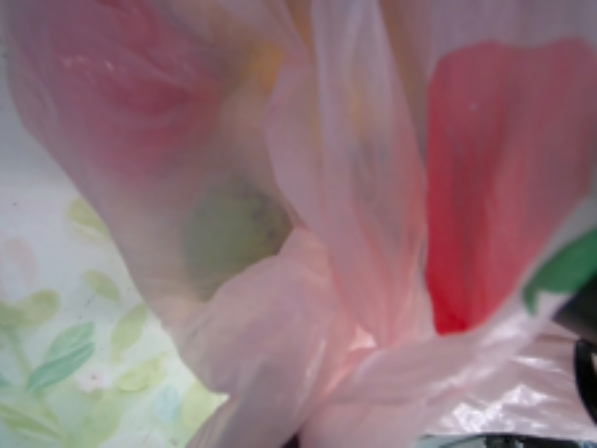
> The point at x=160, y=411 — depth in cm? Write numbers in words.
Nineteen centimetres
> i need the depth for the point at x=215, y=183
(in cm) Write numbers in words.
Seventeen centimetres
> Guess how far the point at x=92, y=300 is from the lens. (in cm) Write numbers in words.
Sixteen centimetres
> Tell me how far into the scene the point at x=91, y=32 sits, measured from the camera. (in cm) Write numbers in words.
Thirteen centimetres
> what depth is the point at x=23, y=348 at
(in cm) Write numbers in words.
Fifteen centimetres
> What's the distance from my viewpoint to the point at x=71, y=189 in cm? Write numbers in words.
Fourteen centimetres
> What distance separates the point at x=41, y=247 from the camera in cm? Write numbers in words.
Fourteen centimetres
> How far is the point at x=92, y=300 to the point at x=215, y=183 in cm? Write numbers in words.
Eleven centimetres
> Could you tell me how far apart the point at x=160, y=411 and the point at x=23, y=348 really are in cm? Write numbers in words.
Ten centimetres
